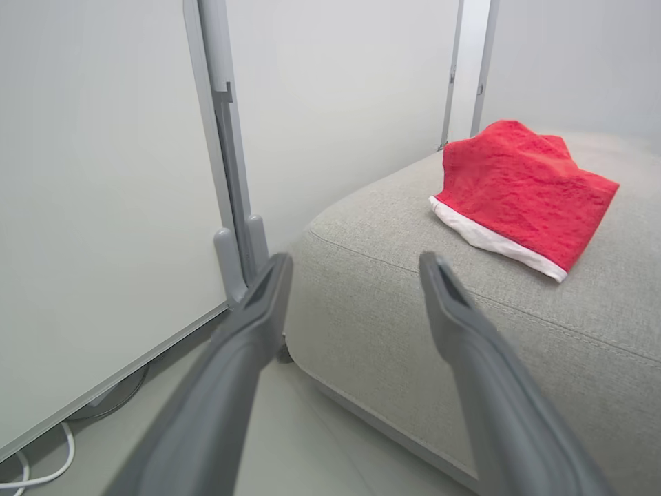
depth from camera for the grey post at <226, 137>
about 63.5 cm
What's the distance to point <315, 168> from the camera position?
about 85.1 cm
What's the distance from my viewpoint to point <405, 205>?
about 45.8 cm
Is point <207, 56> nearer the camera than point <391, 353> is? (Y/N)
N
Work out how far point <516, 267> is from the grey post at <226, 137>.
about 53.9 cm
